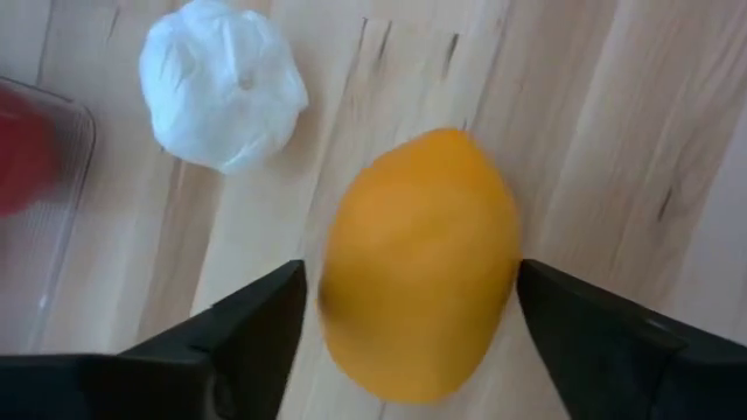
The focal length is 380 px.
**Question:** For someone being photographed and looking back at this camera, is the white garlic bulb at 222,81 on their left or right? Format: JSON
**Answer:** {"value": "right"}

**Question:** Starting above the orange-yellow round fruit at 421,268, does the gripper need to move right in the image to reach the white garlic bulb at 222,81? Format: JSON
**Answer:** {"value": "no"}

